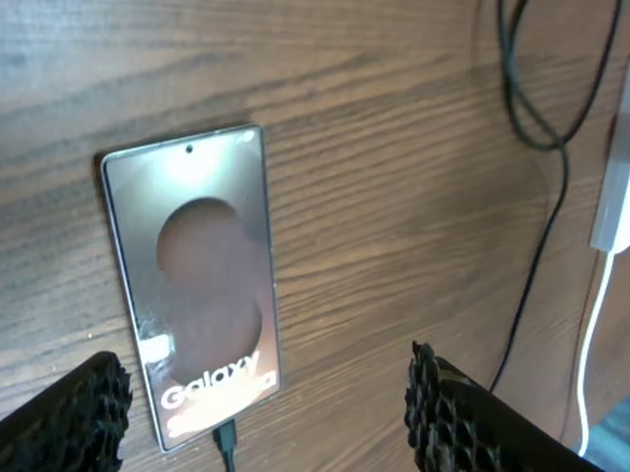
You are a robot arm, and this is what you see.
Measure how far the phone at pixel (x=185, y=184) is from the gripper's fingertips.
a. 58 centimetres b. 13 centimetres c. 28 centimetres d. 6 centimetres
b
